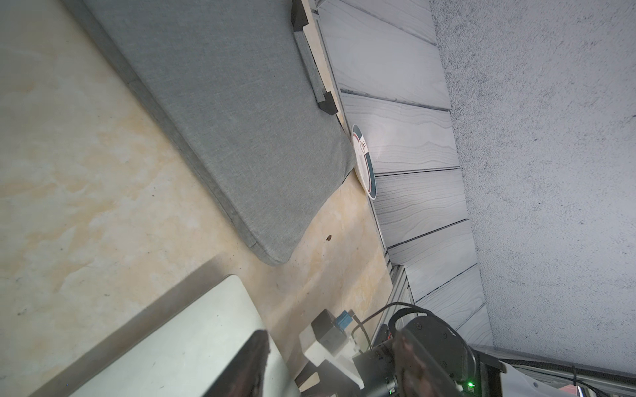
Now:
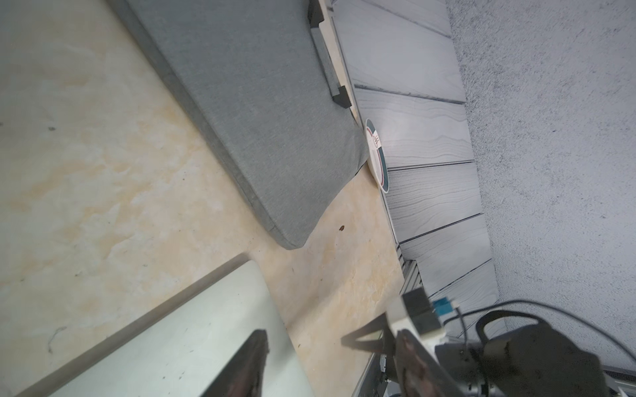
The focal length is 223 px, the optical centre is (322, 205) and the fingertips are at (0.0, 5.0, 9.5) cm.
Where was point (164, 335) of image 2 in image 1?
[129, 372]
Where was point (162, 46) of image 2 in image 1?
[125, 50]
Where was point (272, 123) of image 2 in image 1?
[252, 133]
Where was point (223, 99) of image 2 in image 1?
[197, 107]
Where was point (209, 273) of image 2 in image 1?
[182, 297]
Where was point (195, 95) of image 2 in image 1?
[165, 103]
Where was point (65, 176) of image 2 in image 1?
[6, 198]
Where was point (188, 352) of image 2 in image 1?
[158, 389]
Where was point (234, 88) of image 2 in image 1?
[210, 96]
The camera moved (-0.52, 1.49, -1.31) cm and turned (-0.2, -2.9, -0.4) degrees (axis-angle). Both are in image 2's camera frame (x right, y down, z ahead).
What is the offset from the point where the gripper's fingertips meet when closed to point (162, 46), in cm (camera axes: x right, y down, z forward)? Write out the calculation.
Same point in image 1: (125, 50)
Lens distortion: small
Corrected for the turn = (125, 50) rotated by (0.2, 2.9, 0.4) degrees = (145, 54)
Disparity in x = 145 − 162 = -17 px
Pixels from centre = 145 − 322 = -177 px
Depth = (focal length × move right − pixels from centre × move ahead) ÷ disparity = (223 × (-0.52) − (-177) × (-1.31)) ÷ (-17) = (-115.96 − 231.87) ÷ (-17) = -347.83 ÷ (-17) = 20.5 cm
Right of the camera ≈ -14.8 cm
Down from the camera ≈ -13.8 cm
From the fingertips = (right, down, depth) − fingertips = (-14.8, -13.8, 20.5) − (0.0, 5.0, 9.5) = (-14.8, -18.8, 11.0) cm
Between the fingers? no
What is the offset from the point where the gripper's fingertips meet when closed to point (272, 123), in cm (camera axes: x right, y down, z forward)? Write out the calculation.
Same point in image 1: (252, 133)
Lens distortion: small, but non-square pixels can throw off triangulation
Depth ≈ 28.8 cm
Right of the camera ≈ -6.6 cm
Down from the camera ≈ -10.0 cm
From the fingertips = (right, down, depth) − fingertips = (-6.6, -10.0, 28.8) − (0.0, 5.0, 9.5) = (-6.6, -15.0, 19.3) cm
Between the fingers? no
